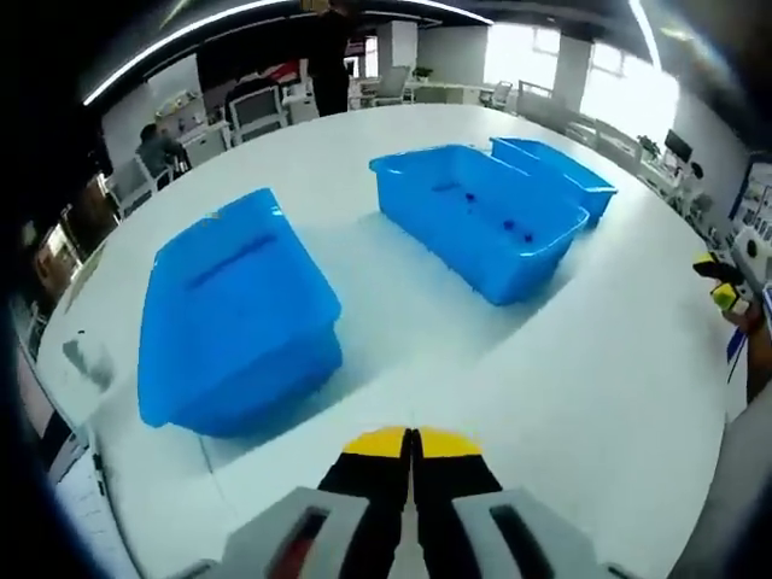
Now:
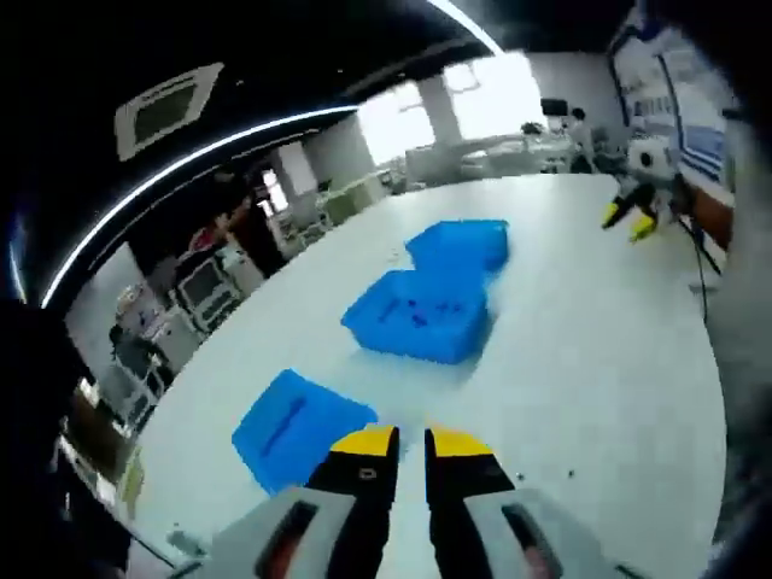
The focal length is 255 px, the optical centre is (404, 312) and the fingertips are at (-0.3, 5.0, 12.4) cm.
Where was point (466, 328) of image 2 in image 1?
[528, 268]
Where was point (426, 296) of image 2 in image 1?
[493, 199]
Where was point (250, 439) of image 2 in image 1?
[174, 264]
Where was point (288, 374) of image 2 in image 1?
[264, 196]
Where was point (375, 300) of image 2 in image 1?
[426, 165]
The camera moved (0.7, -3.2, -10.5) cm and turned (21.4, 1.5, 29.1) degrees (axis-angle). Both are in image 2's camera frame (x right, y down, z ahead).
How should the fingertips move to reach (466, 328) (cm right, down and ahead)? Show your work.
In image 1: (528, 268)
Lens distortion: too large to triangulate
Depth ≈ 26.3 cm
Right of the camera = (x − centre x) × depth / focal length = (466 − 404) × 26.3 / 255 = 6.4 cm
Down from the camera = (y − centre y) × depth / focal length = (328 − 312) × 26.3 / 255 = 1.7 cm
From the fingertips = (right, down, depth) − fingertips = (6.4, 1.7, 26.3) − (-0.3, 5.0, 12.4) = (6.7, -3.3, 13.9) cm
Between the fingers? no
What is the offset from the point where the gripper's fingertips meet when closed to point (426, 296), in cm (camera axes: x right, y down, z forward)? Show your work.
In image 1: (493, 199)
Lens distortion: too large to triangulate
Depth ≈ 37.8 cm
Right of the camera = (x − centre x) × depth / focal length = (426 − 404) × 37.8 / 255 = 3.3 cm
Down from the camera = (y − centre y) × depth / focal length = (296 − 312) × 37.8 / 255 = -2.4 cm
From the fingertips = (right, down, depth) − fingertips = (3.3, -2.4, 37.8) − (-0.3, 5.0, 12.4) = (3.6, -7.4, 25.4) cm
Between the fingers? no
